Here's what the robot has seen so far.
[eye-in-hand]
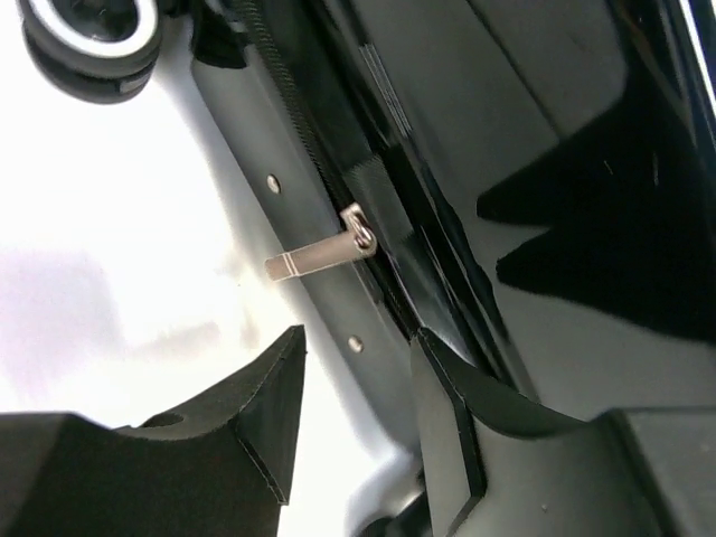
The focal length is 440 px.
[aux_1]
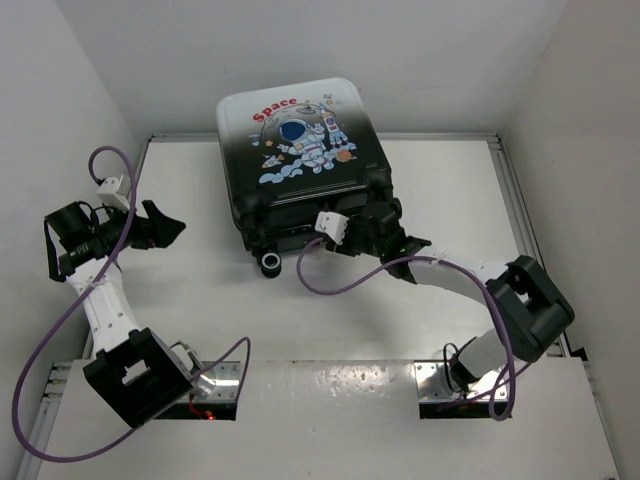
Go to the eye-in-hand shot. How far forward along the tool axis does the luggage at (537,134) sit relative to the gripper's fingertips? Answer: 1.9 cm.
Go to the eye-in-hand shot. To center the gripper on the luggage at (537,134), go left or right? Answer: Right.
